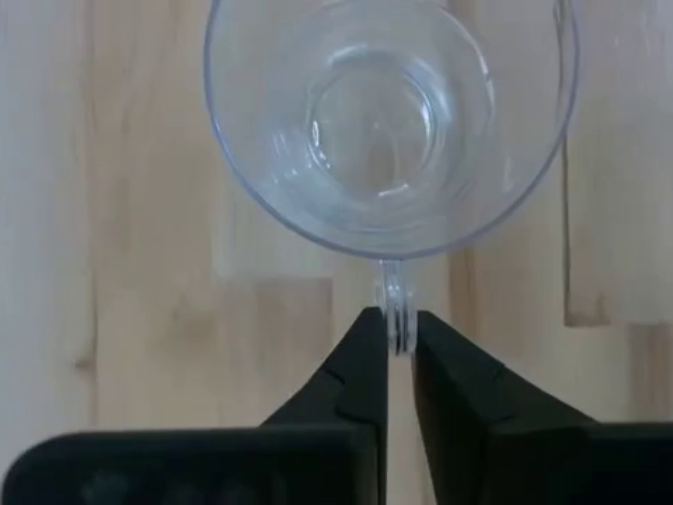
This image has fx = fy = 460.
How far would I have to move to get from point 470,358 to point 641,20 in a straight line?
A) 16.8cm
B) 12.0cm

A

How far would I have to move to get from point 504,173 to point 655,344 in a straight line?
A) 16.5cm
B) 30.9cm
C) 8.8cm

C

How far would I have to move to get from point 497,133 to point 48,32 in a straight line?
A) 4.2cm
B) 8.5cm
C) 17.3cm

C

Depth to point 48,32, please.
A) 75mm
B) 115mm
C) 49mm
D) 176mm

D

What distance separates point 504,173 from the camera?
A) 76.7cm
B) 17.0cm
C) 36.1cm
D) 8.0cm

B

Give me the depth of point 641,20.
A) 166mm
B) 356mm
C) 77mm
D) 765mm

A

